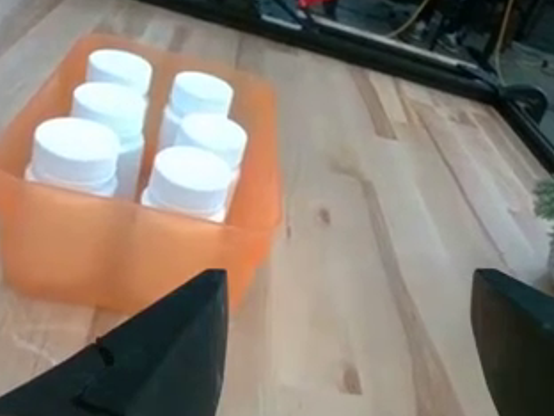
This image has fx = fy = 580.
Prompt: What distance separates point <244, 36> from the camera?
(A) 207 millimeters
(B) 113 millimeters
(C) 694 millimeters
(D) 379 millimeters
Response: C

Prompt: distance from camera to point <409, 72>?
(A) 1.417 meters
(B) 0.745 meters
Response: B

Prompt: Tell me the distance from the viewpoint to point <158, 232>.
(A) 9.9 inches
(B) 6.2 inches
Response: A

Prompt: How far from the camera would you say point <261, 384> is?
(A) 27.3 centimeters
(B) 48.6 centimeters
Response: A

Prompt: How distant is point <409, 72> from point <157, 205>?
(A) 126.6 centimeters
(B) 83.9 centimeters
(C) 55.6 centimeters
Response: C

